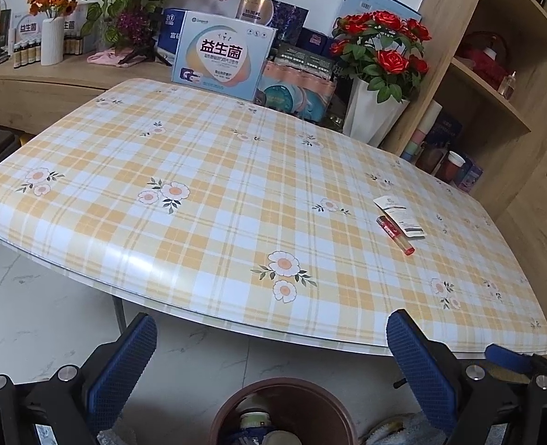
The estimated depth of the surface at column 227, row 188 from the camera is 0.406 m.
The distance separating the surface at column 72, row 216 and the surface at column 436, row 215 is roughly 0.693 m.
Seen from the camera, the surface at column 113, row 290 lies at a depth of 0.268 m.
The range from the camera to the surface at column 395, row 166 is 0.716 m.
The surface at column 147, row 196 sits 0.342 m from the camera.
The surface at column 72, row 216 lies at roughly 0.275 m from the camera.
